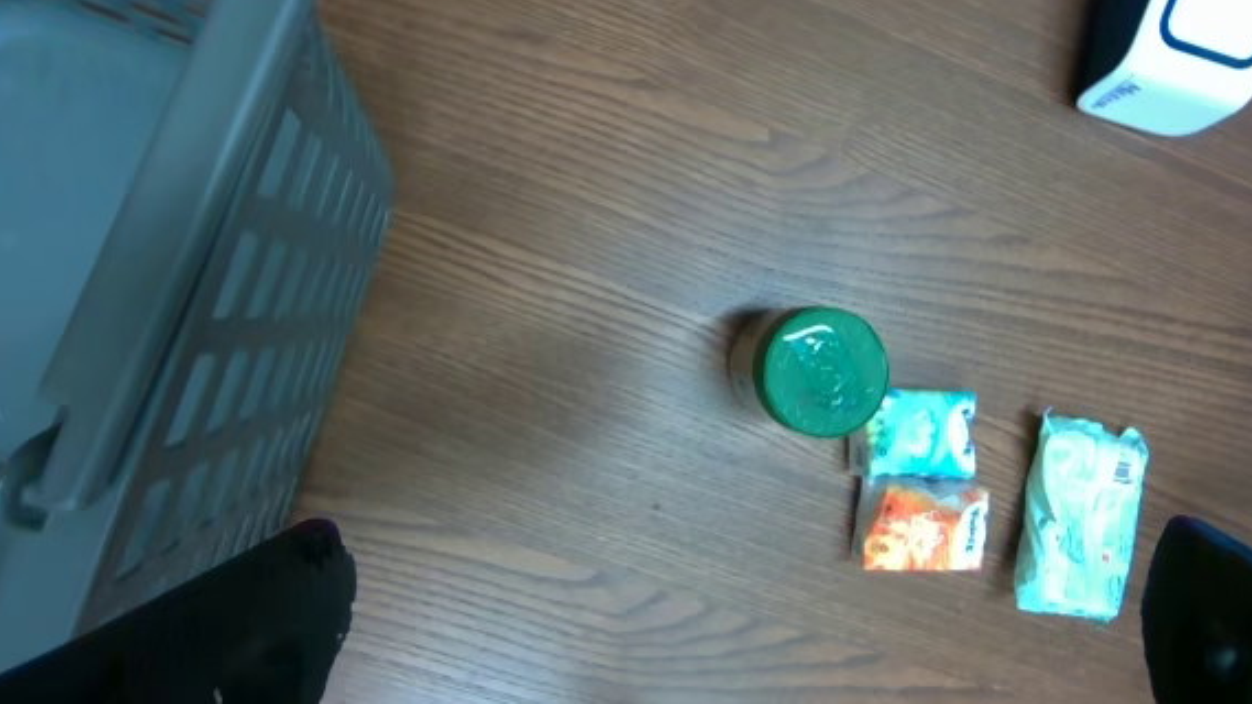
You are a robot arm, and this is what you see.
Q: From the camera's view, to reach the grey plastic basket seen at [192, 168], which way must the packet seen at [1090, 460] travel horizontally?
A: left
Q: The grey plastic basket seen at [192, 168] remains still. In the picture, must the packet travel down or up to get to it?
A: up
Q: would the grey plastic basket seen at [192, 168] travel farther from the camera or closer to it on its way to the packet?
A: farther
